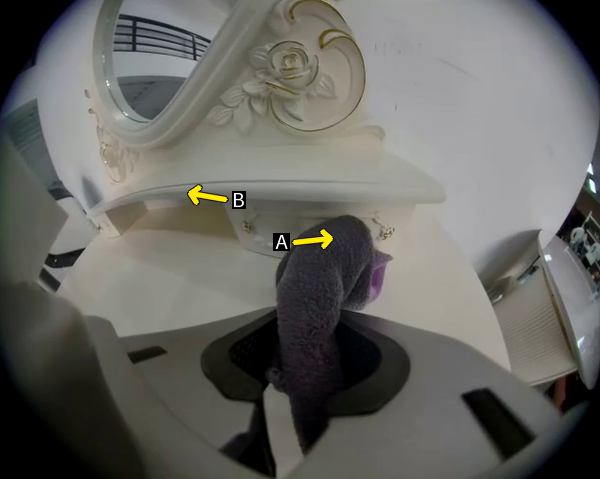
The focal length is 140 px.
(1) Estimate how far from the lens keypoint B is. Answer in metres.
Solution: Approx. 0.103 meters.
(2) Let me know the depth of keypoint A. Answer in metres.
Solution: Approx. 0.093 meters.
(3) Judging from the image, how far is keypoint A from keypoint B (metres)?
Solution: Approx. 0.119 meters.
